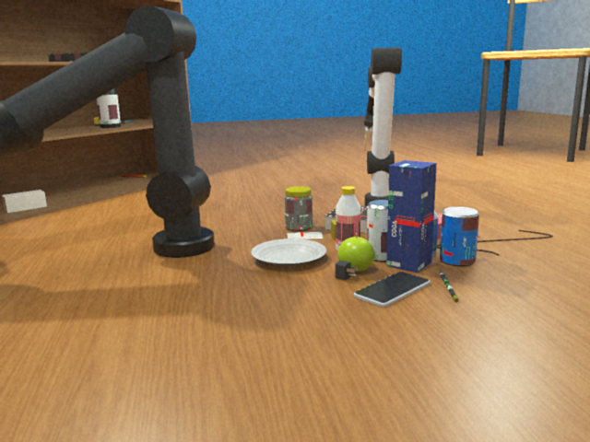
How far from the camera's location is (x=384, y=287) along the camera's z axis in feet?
3.16

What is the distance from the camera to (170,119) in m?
1.12

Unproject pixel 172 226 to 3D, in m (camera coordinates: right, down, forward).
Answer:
(-0.276, 0.014, 1.182)

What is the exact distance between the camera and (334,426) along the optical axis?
601mm

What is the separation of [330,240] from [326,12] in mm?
3711

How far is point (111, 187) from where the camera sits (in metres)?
1.90

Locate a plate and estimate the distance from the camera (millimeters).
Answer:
[289, 252], 1175 millimeters

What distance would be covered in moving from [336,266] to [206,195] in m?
0.39

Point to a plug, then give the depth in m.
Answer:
(344, 270), 1.014 m

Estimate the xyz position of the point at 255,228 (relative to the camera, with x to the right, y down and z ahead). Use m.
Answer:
(-0.103, 0.021, 1.377)

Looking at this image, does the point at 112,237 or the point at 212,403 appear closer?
the point at 212,403

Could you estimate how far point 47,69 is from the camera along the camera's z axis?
1821 mm

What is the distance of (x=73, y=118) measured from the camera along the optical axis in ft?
6.32

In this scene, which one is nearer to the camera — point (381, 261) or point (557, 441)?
point (557, 441)

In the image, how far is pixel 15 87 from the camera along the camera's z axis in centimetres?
173.8

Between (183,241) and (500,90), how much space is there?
456.6 centimetres

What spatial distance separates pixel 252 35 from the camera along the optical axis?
14.509ft

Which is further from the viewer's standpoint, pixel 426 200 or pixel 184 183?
pixel 184 183

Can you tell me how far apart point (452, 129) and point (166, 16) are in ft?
9.33
